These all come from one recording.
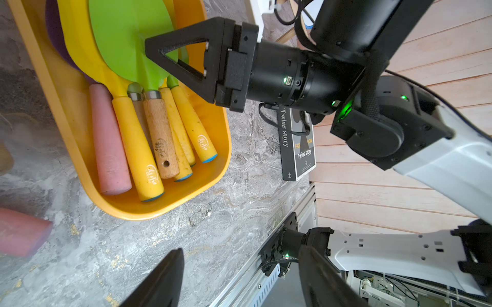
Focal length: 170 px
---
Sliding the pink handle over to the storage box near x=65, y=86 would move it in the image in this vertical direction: up.
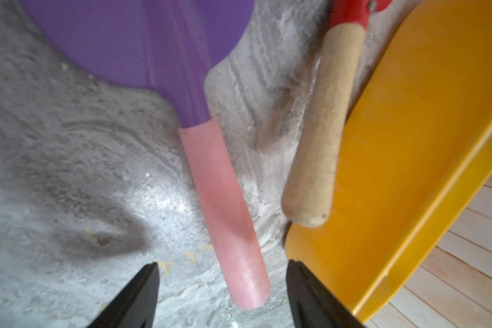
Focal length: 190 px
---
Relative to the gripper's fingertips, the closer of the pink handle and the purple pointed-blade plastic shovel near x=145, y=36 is the pink handle.
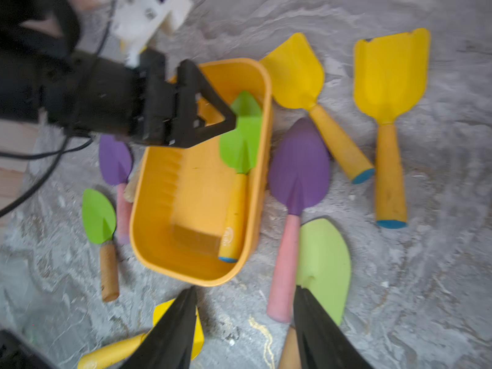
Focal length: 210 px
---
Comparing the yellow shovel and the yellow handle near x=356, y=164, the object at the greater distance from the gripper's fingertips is the yellow shovel.
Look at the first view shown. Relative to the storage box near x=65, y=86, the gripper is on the right.
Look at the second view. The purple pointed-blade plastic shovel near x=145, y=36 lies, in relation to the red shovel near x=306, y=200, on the left side of it in the image.
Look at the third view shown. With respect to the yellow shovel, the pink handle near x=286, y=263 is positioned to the left in the frame.
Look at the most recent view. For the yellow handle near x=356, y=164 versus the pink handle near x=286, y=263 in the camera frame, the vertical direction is up.
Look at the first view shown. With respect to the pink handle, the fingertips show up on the right side of the frame.
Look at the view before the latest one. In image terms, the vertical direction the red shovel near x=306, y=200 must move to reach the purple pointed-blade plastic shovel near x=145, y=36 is up.
